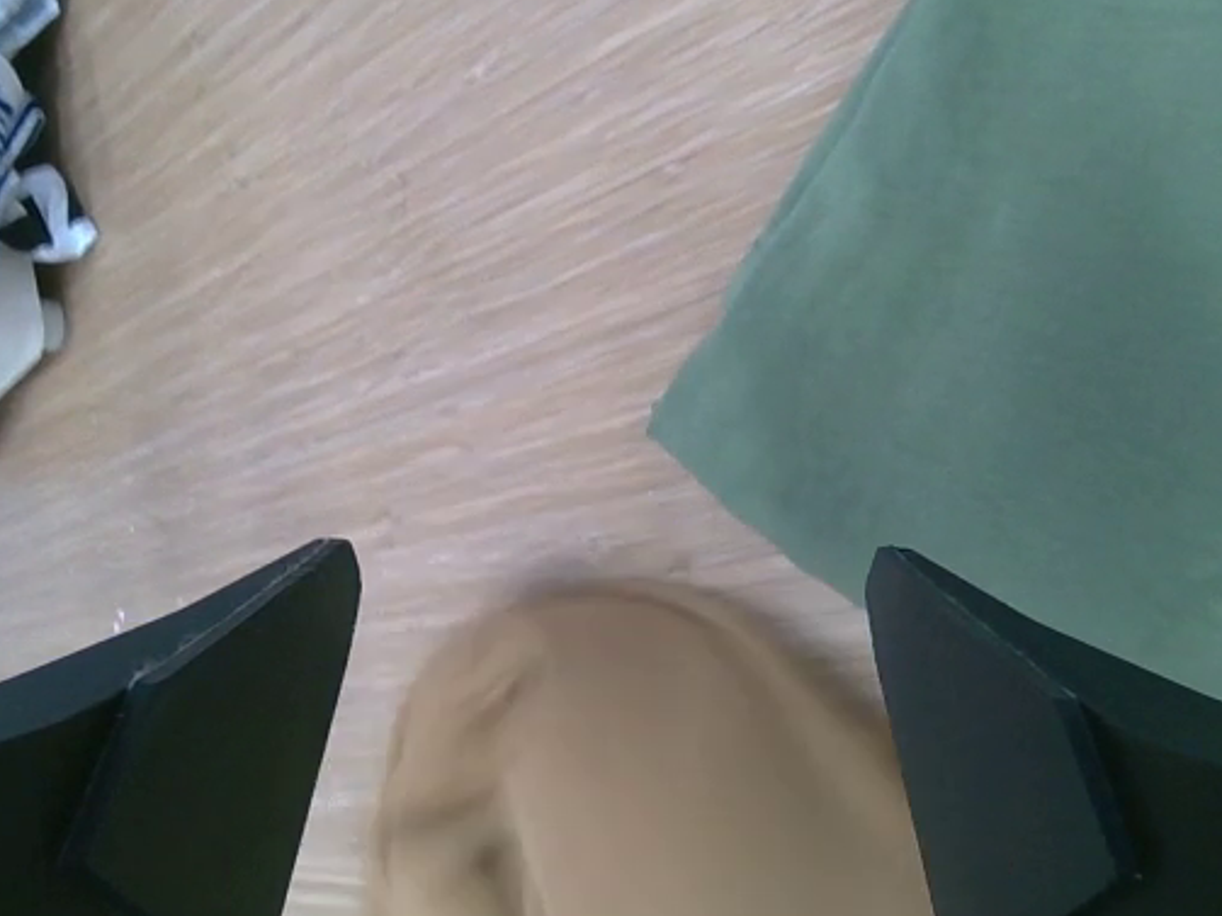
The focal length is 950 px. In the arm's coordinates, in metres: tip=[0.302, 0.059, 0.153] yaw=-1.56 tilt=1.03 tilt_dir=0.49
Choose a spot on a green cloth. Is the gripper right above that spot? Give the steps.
Green cloth: at (1053, 336)
Going straight down, the gripper lands at: (863, 519)
Gap right in the image ~ 0.042 m
Gap up in the image ~ 0.042 m
Image right, in the arm's axes = (cos(yaw), sin(yaw)) = (cos(-1.56), sin(-1.56)) = (0.011, -1.000)
Image up, in the arm's axes = (-sin(yaw), cos(yaw)) = (1.000, 0.011)
Move = gap right * image right + gap up * image up = 0.042 * (0.011, -1.000) + 0.042 * (1.000, 0.011) = (0.042, -0.042) m
New position = tip + move = (0.302, 0.059) + (0.042, -0.042) = (0.344, 0.017) m
Distance to move = sqrt(0.042**2 + (-0.042)**2) = 0.059 m
Lined up (within 0.02 m)? 0.059 >= 0.02, so no
